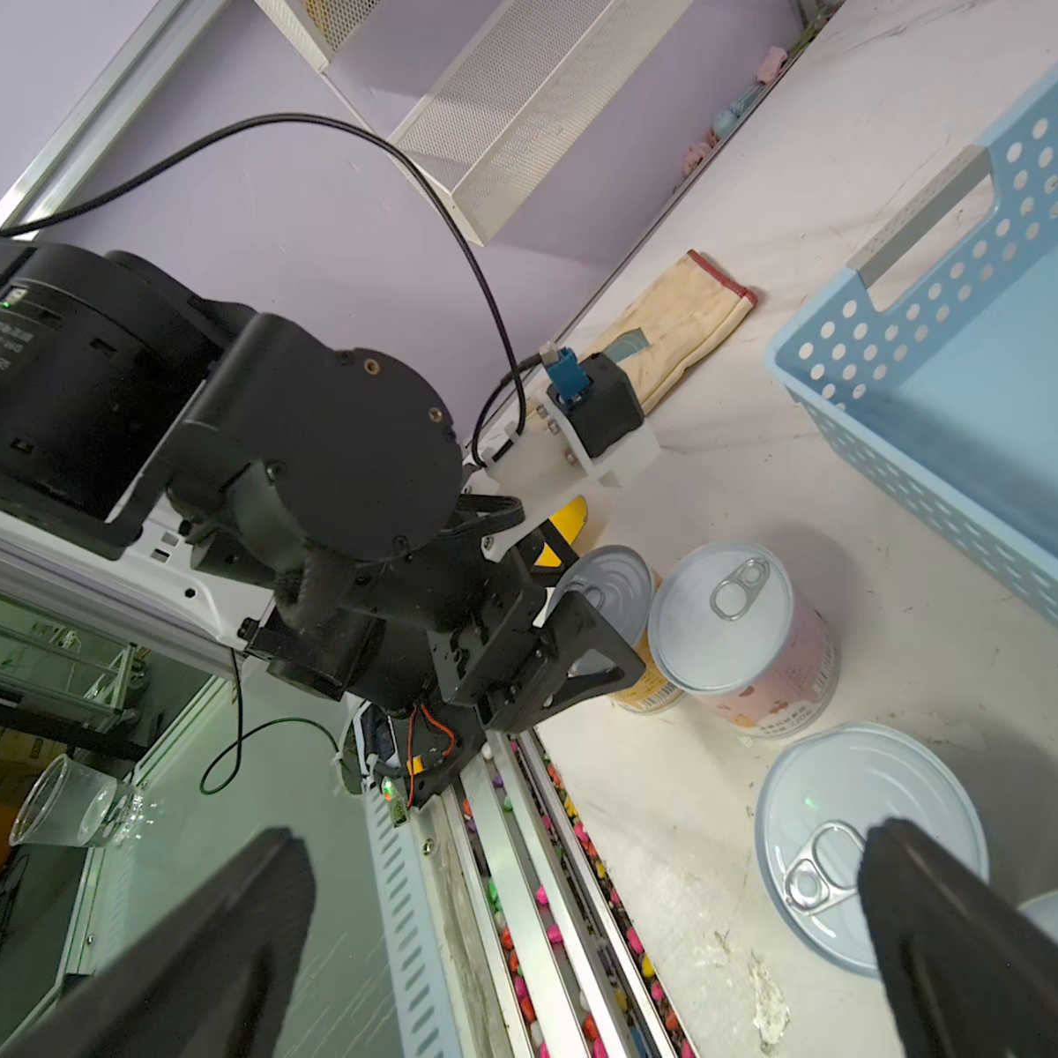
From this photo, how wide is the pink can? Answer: 65 mm.
